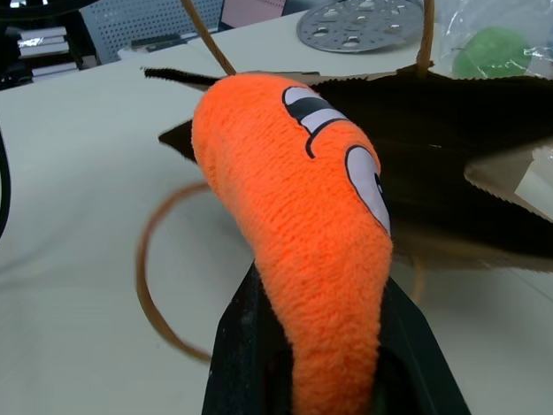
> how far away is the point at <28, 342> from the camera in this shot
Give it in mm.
The point at <28, 342> sits about 215 mm away.
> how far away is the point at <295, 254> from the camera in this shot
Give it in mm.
The point at <295, 254> sits about 61 mm away.
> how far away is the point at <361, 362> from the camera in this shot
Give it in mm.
The point at <361, 362> sits about 57 mm away.
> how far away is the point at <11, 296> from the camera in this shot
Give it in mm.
The point at <11, 296> sits about 239 mm away.
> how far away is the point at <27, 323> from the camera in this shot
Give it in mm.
The point at <27, 323> sits about 224 mm away.
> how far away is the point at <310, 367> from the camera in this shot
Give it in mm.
The point at <310, 367> sits about 56 mm away.
